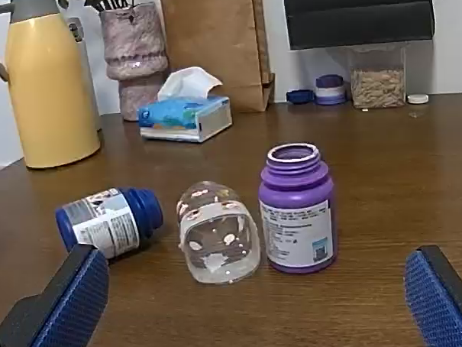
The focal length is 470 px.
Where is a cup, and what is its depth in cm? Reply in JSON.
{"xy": [219, 235], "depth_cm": 36.2}
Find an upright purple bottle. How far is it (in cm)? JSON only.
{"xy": [297, 212], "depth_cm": 35.9}
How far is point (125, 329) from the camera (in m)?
0.328
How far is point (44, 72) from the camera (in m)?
0.691
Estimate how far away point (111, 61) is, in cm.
92.5
